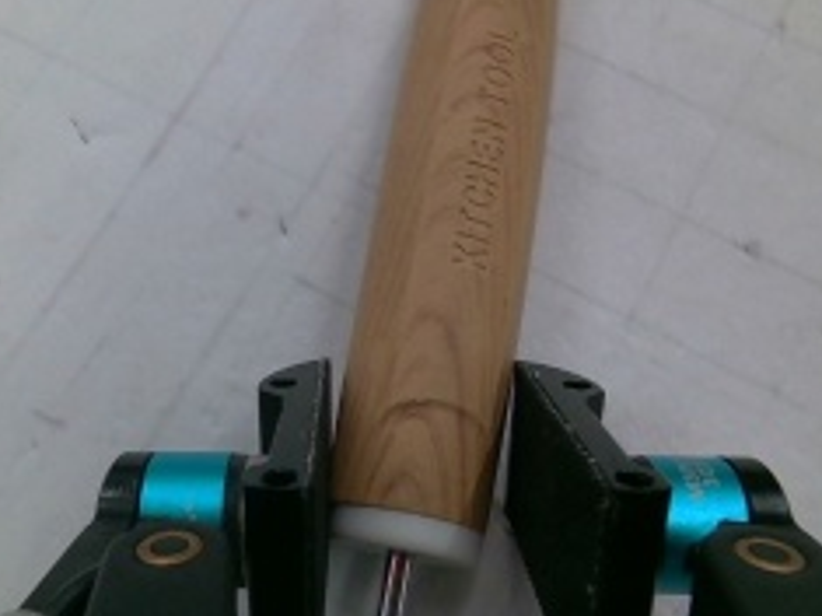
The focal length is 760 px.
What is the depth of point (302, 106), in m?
0.125
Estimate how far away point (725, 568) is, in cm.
6.4
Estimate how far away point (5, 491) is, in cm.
11.1
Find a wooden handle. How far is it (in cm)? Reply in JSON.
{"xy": [417, 432], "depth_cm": 8.5}
